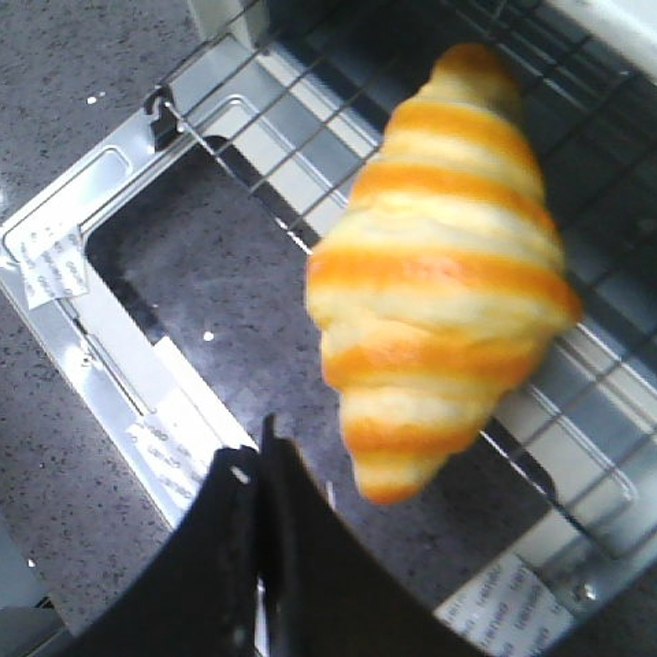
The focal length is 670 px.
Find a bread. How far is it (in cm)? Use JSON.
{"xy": [441, 297], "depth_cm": 19.1}
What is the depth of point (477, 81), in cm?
22.3
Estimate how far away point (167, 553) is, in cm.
8.0
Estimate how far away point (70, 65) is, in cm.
39.0
